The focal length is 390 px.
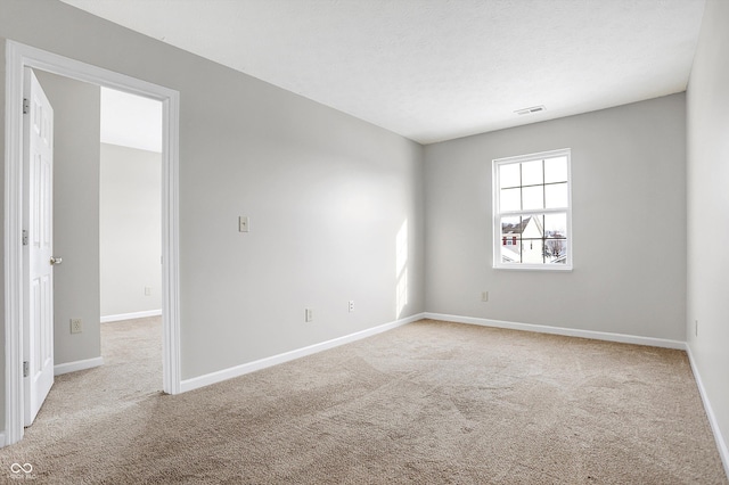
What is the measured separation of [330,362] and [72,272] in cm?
234

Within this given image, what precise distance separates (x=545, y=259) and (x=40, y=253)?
4.82m

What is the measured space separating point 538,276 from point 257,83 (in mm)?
3721

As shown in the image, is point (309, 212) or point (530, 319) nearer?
point (309, 212)

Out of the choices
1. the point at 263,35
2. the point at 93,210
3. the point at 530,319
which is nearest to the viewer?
the point at 263,35

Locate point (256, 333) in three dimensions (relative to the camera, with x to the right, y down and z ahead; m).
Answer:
(-0.92, 0.77, 3.35)

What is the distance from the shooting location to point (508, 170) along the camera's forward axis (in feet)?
16.6

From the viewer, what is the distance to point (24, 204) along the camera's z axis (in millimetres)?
2160

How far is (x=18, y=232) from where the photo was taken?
2109 millimetres

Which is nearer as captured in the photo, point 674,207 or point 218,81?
point 218,81

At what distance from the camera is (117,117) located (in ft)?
15.6

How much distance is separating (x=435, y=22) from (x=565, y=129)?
8.69ft

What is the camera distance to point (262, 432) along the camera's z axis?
7.16 feet

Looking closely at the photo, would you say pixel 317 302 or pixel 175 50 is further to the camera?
pixel 317 302

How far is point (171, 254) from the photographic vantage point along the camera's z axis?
2766mm

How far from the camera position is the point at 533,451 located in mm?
1961

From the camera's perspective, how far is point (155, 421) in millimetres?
2330

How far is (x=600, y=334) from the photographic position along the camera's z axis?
168 inches

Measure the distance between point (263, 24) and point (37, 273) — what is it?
7.02ft

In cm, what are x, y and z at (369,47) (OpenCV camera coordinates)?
(4, -145, 291)

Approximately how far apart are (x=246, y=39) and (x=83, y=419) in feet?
8.79

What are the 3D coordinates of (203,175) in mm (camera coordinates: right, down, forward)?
(-1223, -505, 2982)

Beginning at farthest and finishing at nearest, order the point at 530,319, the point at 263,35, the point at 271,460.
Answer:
the point at 530,319 > the point at 263,35 > the point at 271,460
